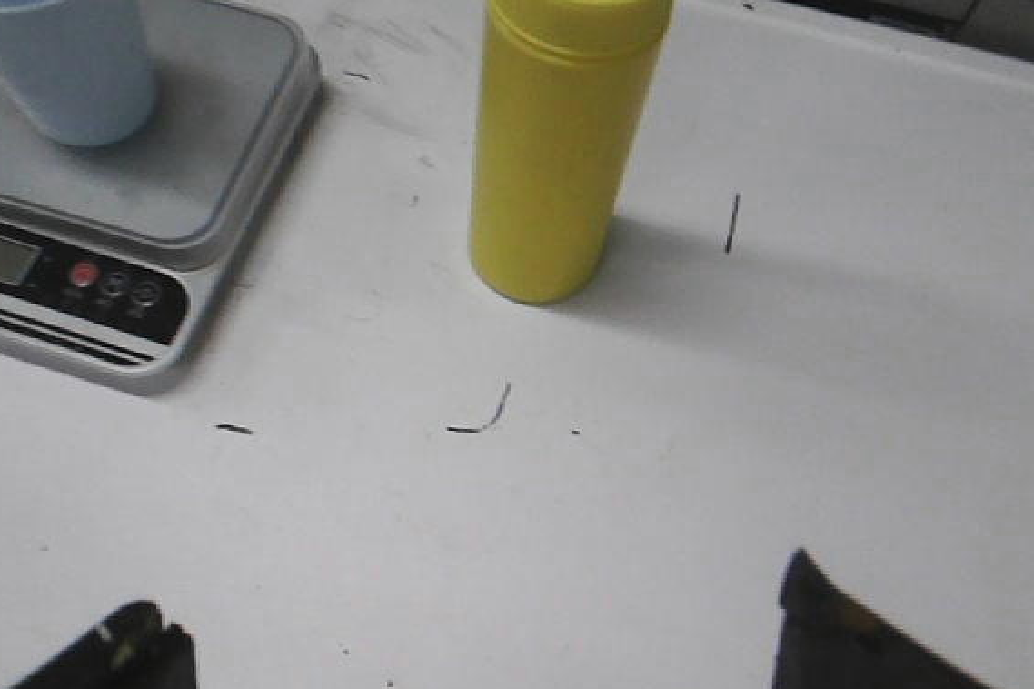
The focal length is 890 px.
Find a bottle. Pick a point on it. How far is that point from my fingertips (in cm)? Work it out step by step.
Where the fingertips would meet: at (484, 658), depth ≈ 11.7 cm
Bottle: at (560, 146), depth ≈ 32.7 cm
Forward = object depth - fingertip depth = 32.7 - 11.7 = 21.0 cm
Right of the fingertips ≈ 3.3 cm
Down from the fingertips ≈ -12.9 cm
Total distance = √(forward² + right² + down²) = √(21.0² + 3.3² + (-12.9)²) = 24.9 cm
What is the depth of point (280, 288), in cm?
42.0
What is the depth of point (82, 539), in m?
0.362
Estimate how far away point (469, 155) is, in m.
0.462
